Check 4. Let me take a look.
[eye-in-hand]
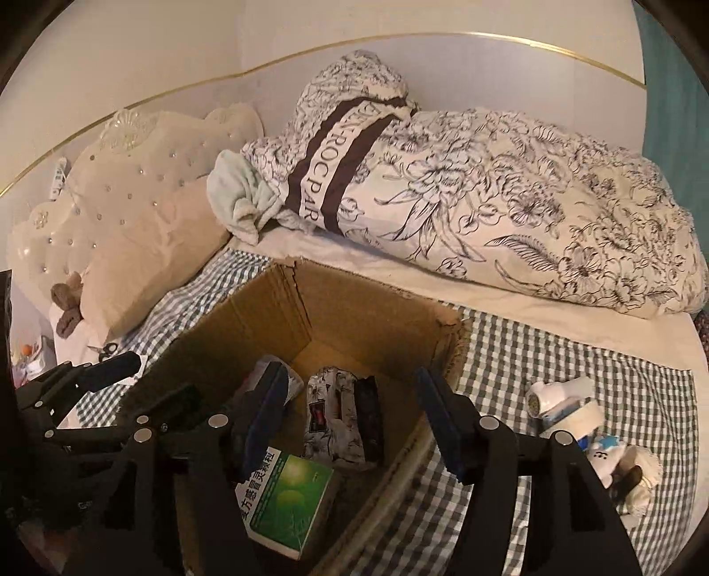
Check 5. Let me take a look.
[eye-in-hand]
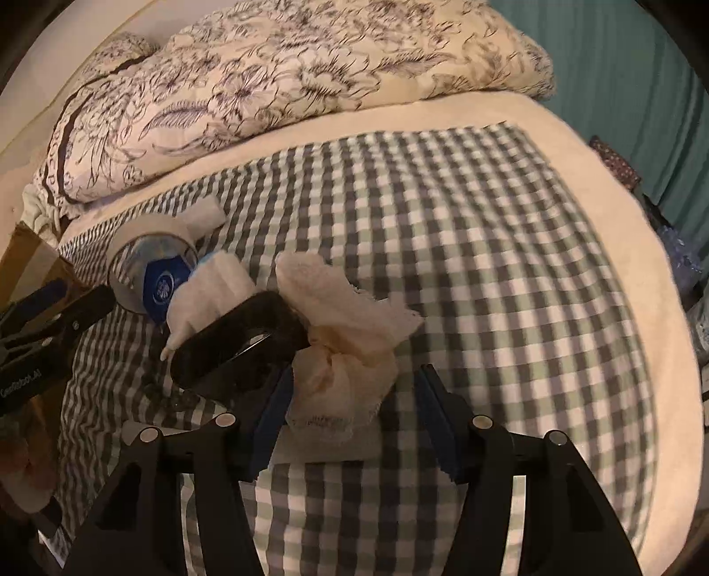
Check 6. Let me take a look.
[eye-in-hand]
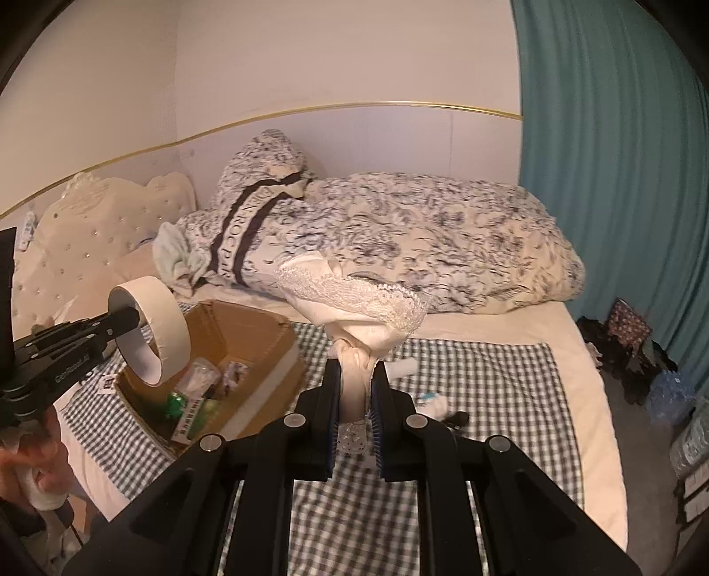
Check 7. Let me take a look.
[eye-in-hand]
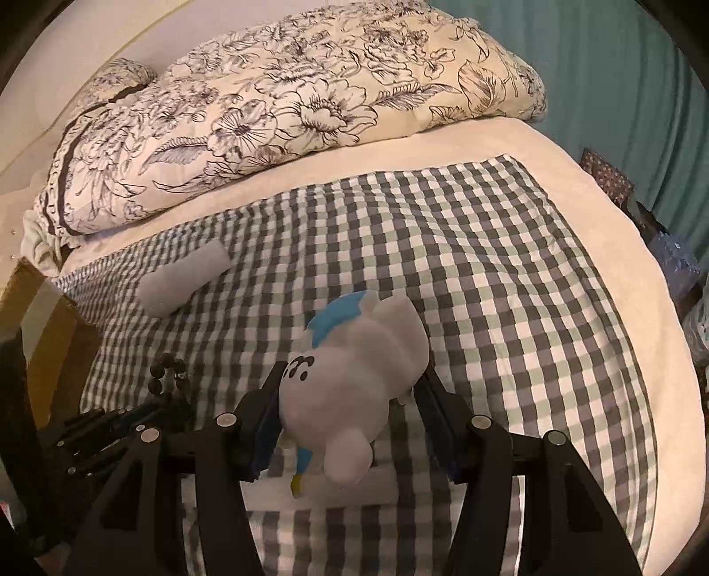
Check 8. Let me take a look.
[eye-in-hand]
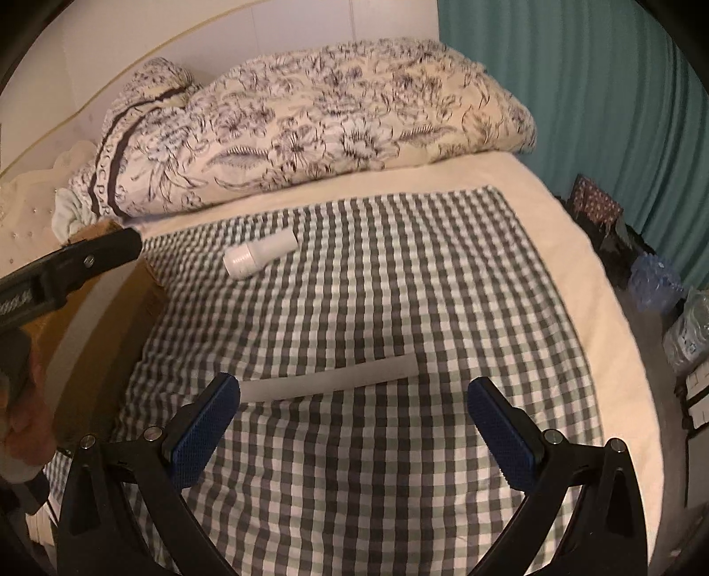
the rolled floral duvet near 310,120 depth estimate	423 millimeters
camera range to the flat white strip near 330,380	239 millimeters
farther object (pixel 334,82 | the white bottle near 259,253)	Pixel 334,82
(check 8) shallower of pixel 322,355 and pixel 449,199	Pixel 322,355
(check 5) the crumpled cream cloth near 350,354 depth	115 millimeters
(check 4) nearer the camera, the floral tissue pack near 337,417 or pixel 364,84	The floral tissue pack near 337,417
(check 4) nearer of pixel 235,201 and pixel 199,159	Pixel 235,201
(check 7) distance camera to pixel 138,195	318 millimeters
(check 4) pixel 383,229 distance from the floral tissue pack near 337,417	309 millimeters
